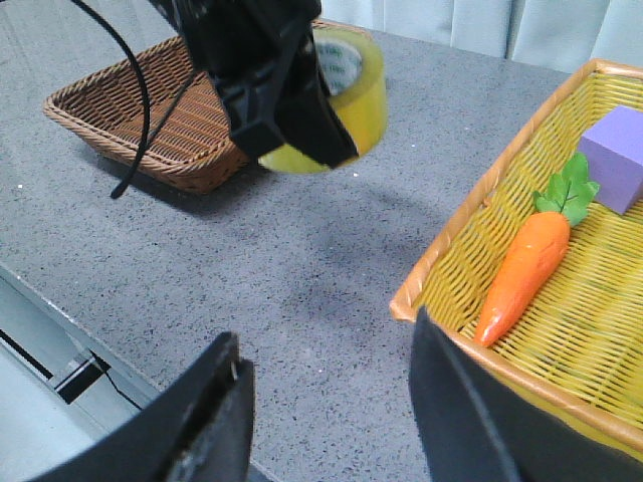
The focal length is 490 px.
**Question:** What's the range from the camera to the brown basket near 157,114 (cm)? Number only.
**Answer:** 62.4

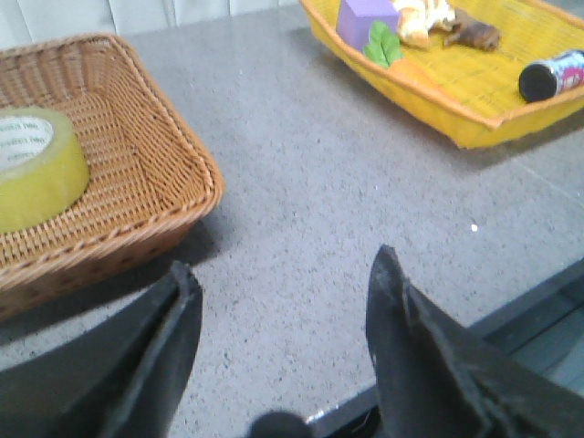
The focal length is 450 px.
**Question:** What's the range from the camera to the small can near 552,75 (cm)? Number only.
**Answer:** 49.2

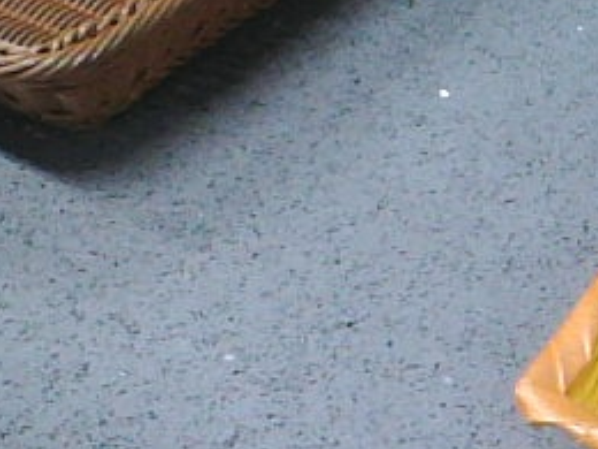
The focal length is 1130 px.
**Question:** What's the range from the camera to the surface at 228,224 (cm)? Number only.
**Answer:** 46.7

